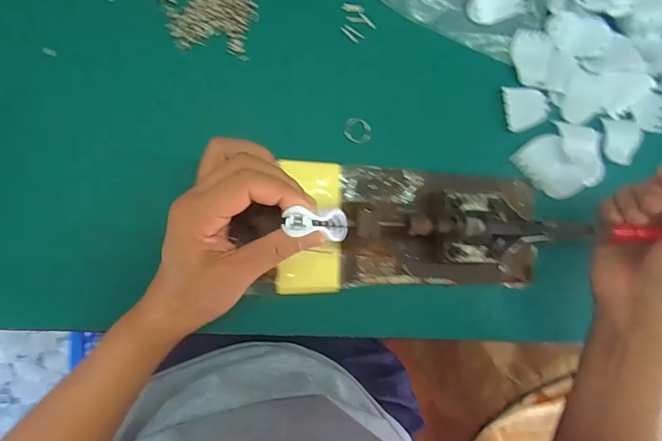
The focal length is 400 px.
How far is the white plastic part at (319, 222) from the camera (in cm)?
25.5
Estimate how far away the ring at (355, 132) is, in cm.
35.0
